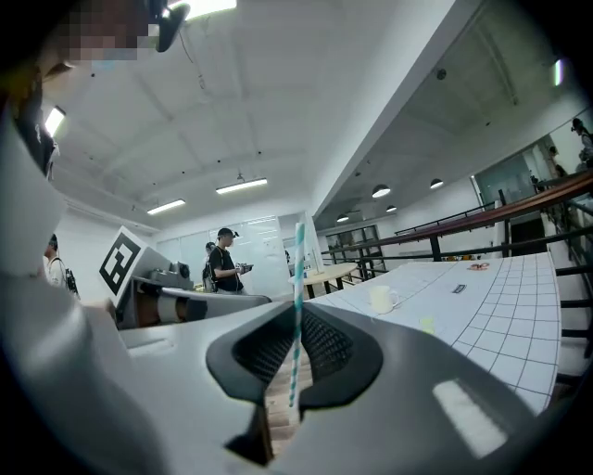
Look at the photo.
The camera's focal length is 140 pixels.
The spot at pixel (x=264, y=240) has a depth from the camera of 400.1 centimetres.
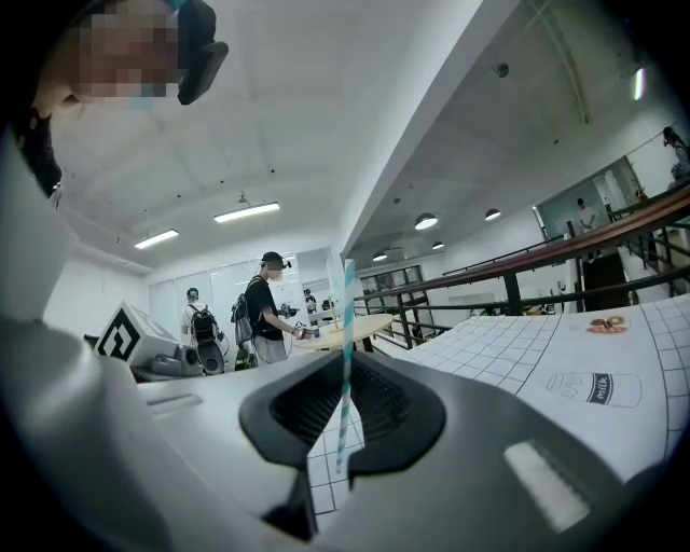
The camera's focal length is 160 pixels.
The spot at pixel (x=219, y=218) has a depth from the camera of 234.0 centimetres.
